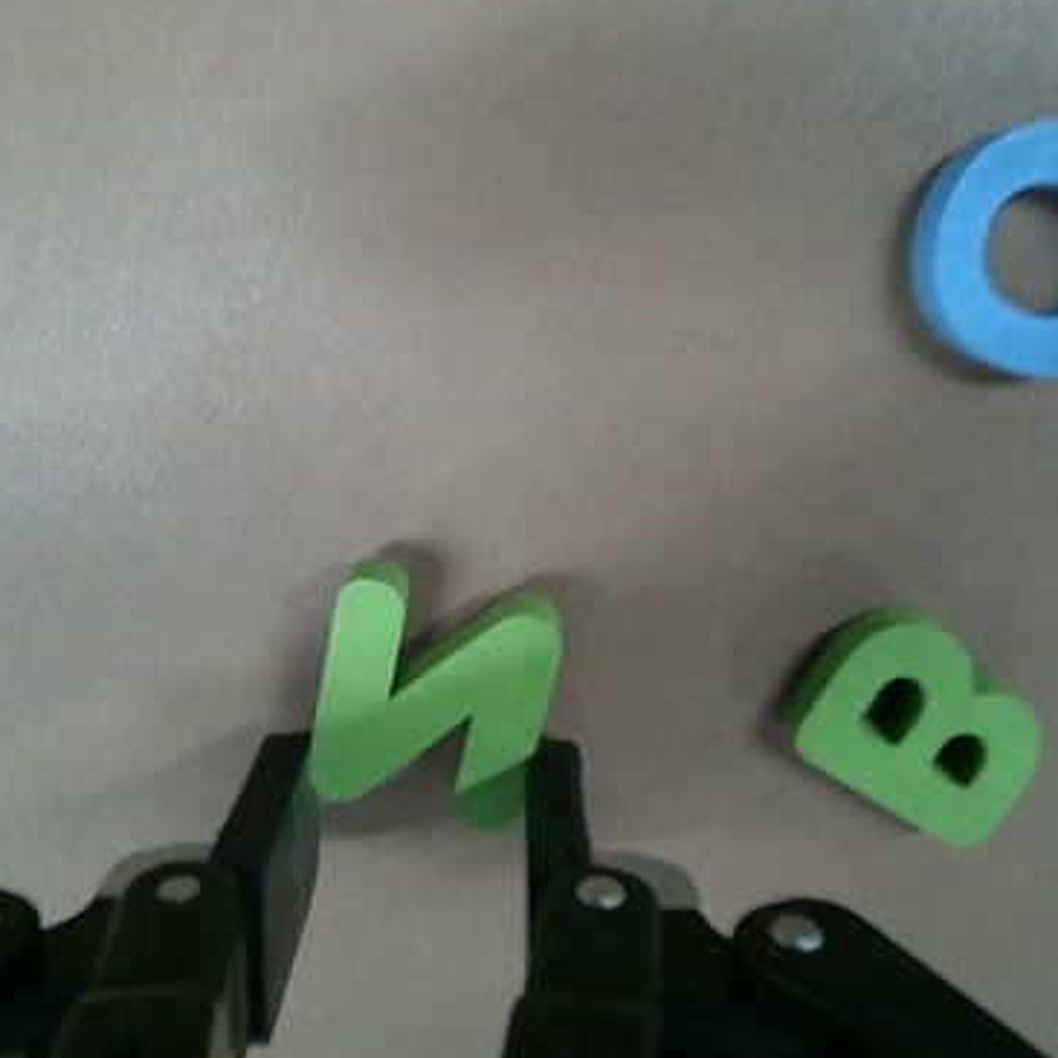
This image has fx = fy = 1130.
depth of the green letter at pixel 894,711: 0.157 meters
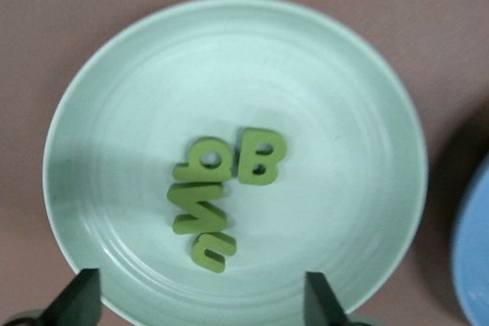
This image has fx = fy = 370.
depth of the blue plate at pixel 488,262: 0.222 meters
